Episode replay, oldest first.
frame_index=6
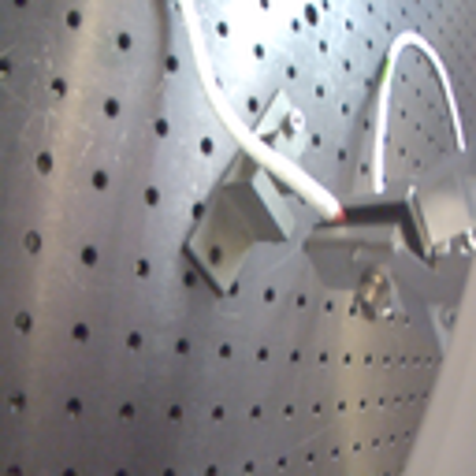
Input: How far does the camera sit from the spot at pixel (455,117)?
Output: 345 millimeters
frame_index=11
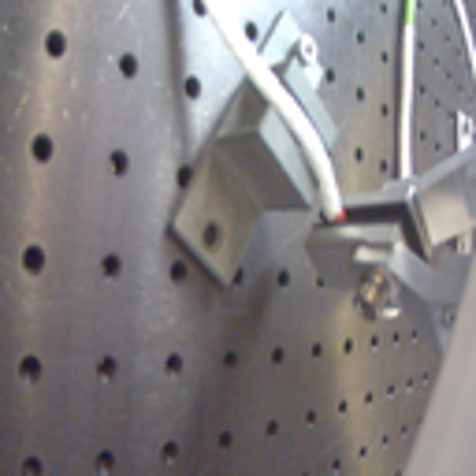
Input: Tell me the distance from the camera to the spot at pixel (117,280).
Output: 120 millimeters
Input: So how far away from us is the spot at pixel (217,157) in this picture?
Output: 136 millimeters
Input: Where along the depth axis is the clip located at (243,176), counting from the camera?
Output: 140 millimeters
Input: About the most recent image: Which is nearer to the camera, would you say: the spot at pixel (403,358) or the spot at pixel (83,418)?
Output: the spot at pixel (83,418)
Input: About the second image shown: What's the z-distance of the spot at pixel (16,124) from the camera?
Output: 99 millimeters
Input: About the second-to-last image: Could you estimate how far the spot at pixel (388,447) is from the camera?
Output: 285 millimeters
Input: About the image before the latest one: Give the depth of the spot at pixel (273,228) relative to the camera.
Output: 181 millimeters
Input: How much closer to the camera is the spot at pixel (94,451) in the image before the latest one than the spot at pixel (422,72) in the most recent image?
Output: 86 millimeters
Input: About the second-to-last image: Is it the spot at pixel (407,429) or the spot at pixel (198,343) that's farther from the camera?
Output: the spot at pixel (407,429)
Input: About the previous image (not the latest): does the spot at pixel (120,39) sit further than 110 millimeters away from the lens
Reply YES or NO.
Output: YES
